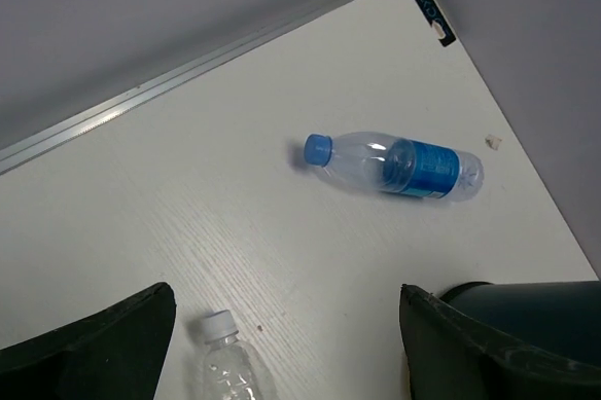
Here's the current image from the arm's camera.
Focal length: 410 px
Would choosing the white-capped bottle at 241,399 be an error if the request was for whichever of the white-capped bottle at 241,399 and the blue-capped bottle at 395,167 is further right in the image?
yes
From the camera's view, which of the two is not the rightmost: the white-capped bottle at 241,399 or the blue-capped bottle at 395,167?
the white-capped bottle
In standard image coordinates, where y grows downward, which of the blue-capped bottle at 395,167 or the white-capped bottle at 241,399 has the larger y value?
the white-capped bottle
